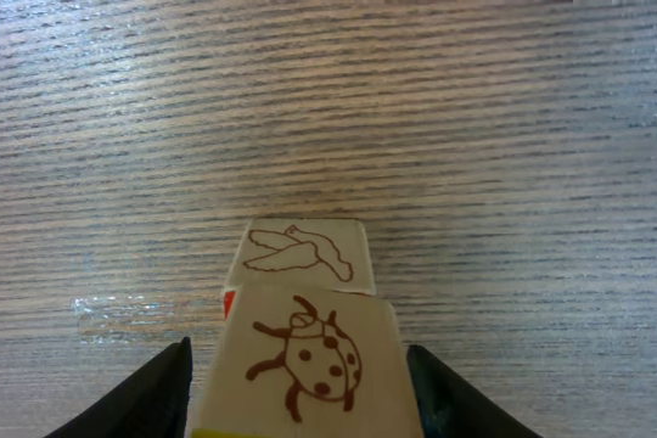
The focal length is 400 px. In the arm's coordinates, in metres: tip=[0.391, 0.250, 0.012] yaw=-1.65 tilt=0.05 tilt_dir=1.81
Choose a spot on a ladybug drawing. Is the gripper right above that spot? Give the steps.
Ladybug drawing: at (307, 359)
Going straight down, the gripper lands at: (300, 306)
Gap right in the picture ≈ 0.003 m
Gap up in the picture ≈ 0.026 m (measured in the arm's xy plane; from this camera angle, the point appears below the landing spot)
Picture right, in the arm's axes = (cos(yaw), sin(yaw)) = (cos(-1.65), sin(-1.65)) = (-0.079, -0.997)
Picture up, in the arm's axes = (-sin(yaw), cos(yaw)) = (0.997, -0.079)
Move = gap right · picture right + gap up · picture up = 0.003 · (-0.079, -0.997) + 0.026 · (0.997, -0.079) = (0.026, -0.005) m
Goal = tip + move = (0.391, 0.250) + (0.026, -0.005) = (0.417, 0.245) m
Length of the move = √(0.026² + (-0.005)²) = 0.026 m
Lined up (within 0.02 m)? 0.026 ≥ 0.02, so no
